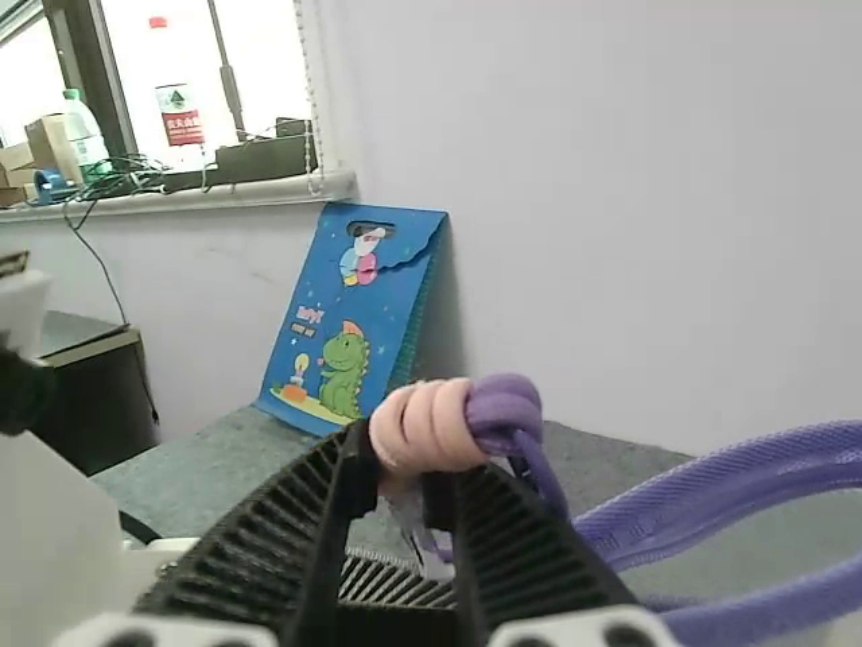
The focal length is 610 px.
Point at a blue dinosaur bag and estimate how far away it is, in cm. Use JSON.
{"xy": [356, 316], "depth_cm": 66.2}
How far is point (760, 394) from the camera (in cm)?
50.2
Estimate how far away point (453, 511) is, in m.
0.107
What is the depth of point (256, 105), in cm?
94.0
